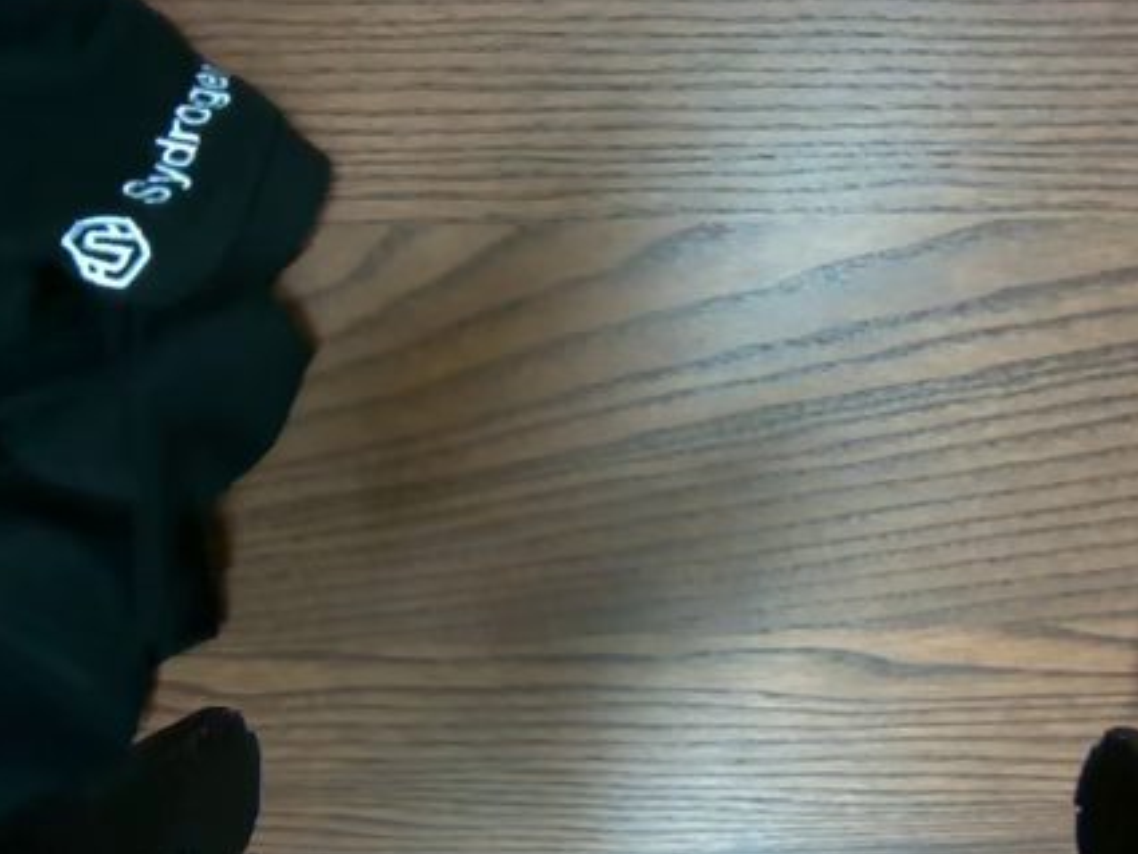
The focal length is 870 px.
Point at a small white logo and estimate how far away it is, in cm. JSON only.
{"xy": [103, 244], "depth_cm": 19.3}
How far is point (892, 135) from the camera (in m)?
0.23
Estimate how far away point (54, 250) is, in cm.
19.0
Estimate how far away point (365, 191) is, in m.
0.23
